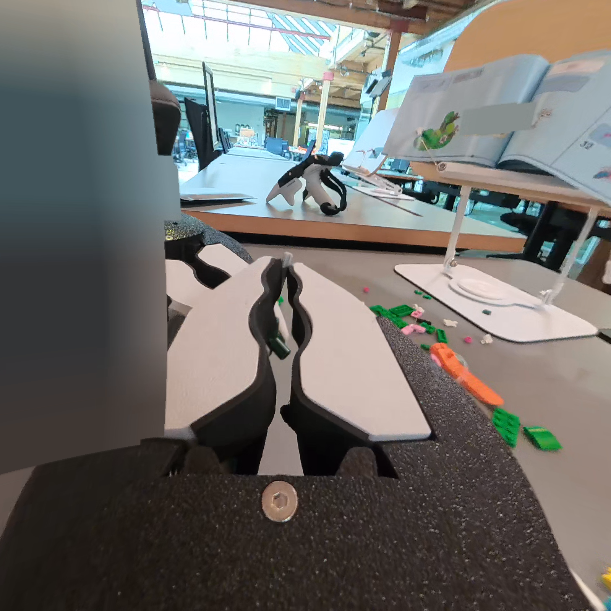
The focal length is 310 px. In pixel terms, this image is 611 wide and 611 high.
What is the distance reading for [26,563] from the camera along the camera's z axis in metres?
0.045

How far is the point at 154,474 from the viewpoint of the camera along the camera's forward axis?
2.20 inches

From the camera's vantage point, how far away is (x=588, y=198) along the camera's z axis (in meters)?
0.340

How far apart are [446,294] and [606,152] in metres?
0.212

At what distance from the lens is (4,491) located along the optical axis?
0.150 meters

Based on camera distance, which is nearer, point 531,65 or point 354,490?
point 354,490

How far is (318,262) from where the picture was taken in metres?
0.511

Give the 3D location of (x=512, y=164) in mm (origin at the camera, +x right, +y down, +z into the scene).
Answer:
(244, -170, 377)

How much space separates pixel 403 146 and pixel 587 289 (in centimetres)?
40.5

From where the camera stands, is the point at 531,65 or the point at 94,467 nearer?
the point at 94,467

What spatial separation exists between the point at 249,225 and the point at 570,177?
42.7 centimetres

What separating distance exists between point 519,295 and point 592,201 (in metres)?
0.164

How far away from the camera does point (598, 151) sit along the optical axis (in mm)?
316

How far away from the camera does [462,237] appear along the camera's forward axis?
2.088ft

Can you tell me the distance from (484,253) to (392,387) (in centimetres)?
80.1

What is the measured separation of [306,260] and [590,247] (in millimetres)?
3919

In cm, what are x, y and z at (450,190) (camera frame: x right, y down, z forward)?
(124.3, -101.4, 272.0)

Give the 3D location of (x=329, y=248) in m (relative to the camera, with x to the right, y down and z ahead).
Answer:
(0.043, -0.111, 0.584)

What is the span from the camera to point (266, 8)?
4.570 metres

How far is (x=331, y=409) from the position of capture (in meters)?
0.070

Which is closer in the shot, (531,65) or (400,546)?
(400,546)
